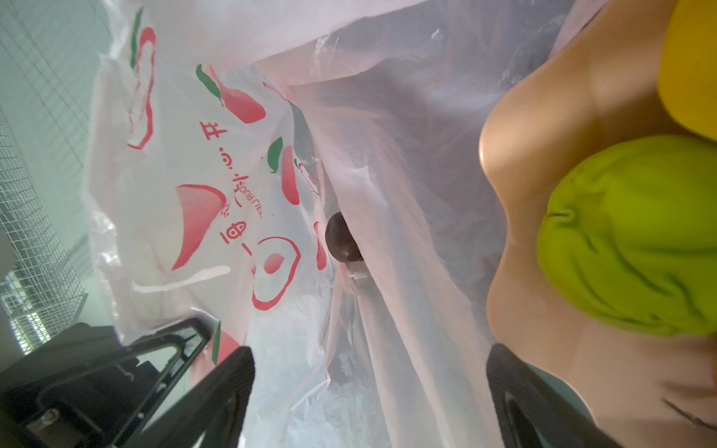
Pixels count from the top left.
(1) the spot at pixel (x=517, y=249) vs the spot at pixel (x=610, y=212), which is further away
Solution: The spot at pixel (x=517, y=249).
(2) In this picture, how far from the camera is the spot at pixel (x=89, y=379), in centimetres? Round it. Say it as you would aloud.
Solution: Twelve centimetres.
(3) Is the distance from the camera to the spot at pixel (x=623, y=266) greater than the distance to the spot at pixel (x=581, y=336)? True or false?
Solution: False.
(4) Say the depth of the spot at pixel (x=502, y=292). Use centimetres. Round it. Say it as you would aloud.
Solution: Fourteen centimetres.
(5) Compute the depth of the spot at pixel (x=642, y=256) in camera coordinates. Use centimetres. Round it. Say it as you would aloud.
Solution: Eight centimetres.
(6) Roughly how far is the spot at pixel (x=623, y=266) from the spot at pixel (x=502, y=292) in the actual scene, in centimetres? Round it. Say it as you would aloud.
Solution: Six centimetres.
